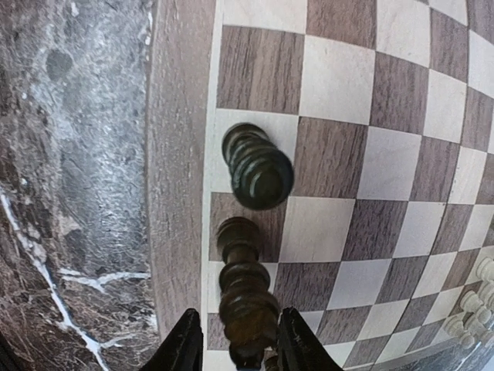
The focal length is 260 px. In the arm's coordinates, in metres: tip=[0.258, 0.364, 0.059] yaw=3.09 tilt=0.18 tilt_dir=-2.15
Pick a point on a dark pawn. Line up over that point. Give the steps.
Dark pawn: pixel (261, 170)
Going straight down, the gripper lands at: (236, 288)
Error right in the picture ≈ 0.002 m
Error up in the picture ≈ 0.065 m
Picture right, in the arm's axes = (cos(yaw), sin(yaw)) = (cos(3.09), sin(3.09)) = (-0.999, 0.052)
Picture up, in the arm's axes = (-sin(yaw), cos(yaw)) = (-0.052, -0.999)
Move = error right * picture right + error up * picture up = 0.002 * (-0.999, 0.052) + 0.065 * (-0.052, -0.999) = (-0.005, -0.065) m
Target = tip + move = (0.258, 0.364) + (-0.005, -0.065) = (0.253, 0.299) m
Distance to move = sqrt((-0.005)^2 + (-0.065)^2) = 0.065 m
Lined up before moving (within 0.02 m)? 0.065 >= 0.02, so no
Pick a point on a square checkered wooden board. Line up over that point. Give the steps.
Square checkered wooden board: pixel (371, 90)
Going straight down, the gripper lands at: (236, 288)
Error right in the picture ≈ 0.054 m
Error up in the picture ≈ 0.086 m
Picture right, in the arm's axes = (cos(yaw), sin(yaw)) = (cos(3.09), sin(3.09)) = (-0.999, 0.052)
Picture up, in the arm's axes = (-sin(yaw), cos(yaw)) = (-0.052, -0.999)
Move = error right * picture right + error up * picture up = 0.054 * (-0.999, 0.052) + 0.086 * (-0.052, -0.999) = (-0.058, -0.083) m
Target = tip + move = (0.258, 0.364) + (-0.058, -0.083) = (0.200, 0.281) m
Distance to move = sqrt((-0.058)^2 + (-0.083)^2) = 0.101 m
Lined up before moving (within 0.02 m)? 0.101 >= 0.02, so no
